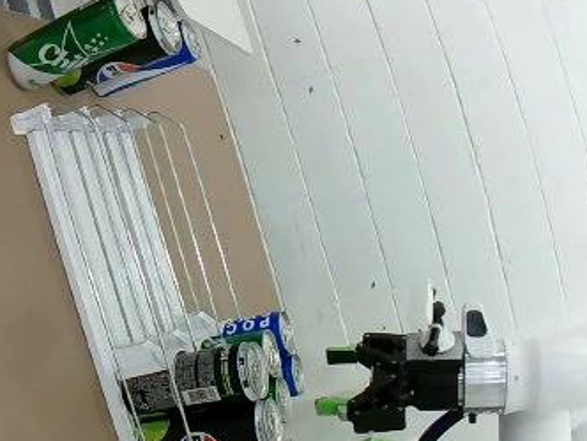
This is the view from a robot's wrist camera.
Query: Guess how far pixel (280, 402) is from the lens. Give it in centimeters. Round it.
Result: It's roughly 64 cm from the lens.
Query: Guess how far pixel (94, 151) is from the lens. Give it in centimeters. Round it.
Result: It's roughly 67 cm from the lens.
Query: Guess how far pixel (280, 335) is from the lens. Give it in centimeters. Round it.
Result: It's roughly 71 cm from the lens.
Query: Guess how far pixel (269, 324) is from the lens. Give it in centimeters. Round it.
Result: It's roughly 72 cm from the lens.
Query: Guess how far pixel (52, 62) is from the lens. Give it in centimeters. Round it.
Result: It's roughly 55 cm from the lens.
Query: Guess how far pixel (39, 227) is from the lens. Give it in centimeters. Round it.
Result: It's roughly 54 cm from the lens.
